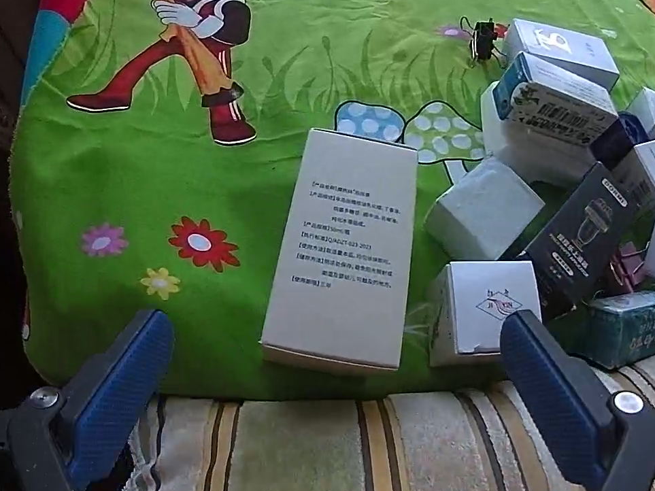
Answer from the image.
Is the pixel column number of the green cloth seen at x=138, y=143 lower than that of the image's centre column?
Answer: Yes.
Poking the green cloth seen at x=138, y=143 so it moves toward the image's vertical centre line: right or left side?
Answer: Left.
